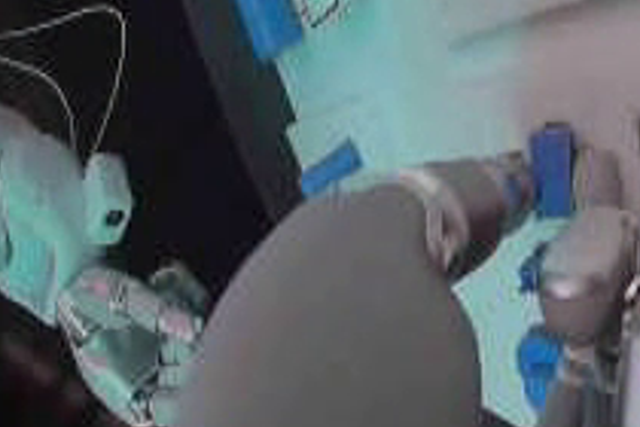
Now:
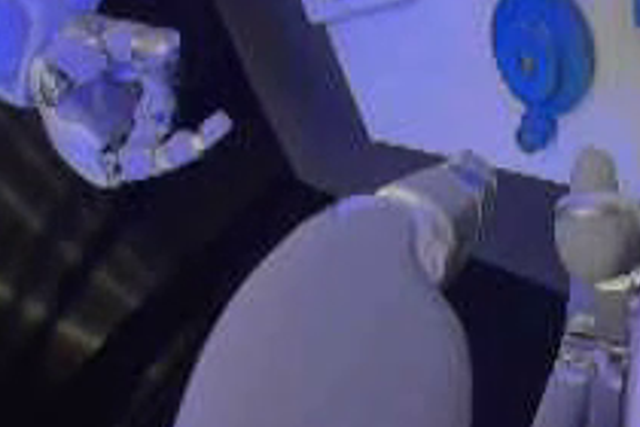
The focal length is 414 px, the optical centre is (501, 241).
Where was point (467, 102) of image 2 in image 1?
[494, 377]
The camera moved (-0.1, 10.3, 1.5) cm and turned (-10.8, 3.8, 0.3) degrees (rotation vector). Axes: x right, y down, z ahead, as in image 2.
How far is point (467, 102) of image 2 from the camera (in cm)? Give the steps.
Match in image 1: (494, 377)
Lens distortion: too large to triangulate
Depth ≈ 29.1 cm
